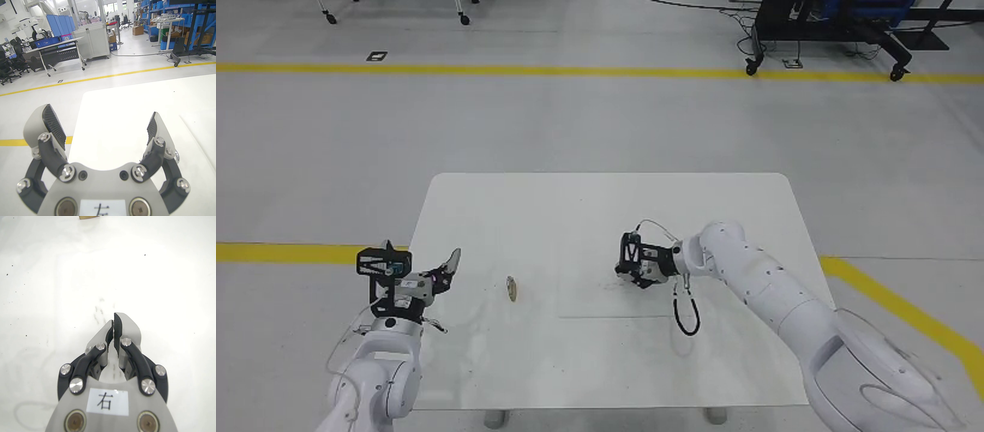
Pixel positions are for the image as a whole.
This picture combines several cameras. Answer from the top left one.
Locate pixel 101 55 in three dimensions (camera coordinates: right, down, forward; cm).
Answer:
(-19.6, -169.5, 315.6)

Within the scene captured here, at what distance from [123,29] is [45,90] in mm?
7389

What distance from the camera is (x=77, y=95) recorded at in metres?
1.80

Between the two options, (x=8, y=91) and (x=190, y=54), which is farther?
(x=8, y=91)

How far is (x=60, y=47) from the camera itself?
2.39m

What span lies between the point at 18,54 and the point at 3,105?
2159mm

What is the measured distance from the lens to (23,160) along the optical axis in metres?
1.04

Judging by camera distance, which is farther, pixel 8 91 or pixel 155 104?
pixel 8 91

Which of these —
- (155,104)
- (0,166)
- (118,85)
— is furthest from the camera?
(118,85)

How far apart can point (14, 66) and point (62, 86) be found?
286.9 cm

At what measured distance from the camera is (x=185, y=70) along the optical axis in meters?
1.91

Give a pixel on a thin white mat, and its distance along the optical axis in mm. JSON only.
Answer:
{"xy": [203, 142], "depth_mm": 257}

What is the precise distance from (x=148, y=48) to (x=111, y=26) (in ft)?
7.91

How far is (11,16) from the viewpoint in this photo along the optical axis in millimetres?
3801

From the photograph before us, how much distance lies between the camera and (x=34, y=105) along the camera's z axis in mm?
1804

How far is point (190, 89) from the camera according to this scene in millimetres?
409

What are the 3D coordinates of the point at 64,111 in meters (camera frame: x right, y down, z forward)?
(-0.712, 0.048, 1.571)

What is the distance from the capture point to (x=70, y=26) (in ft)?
20.35
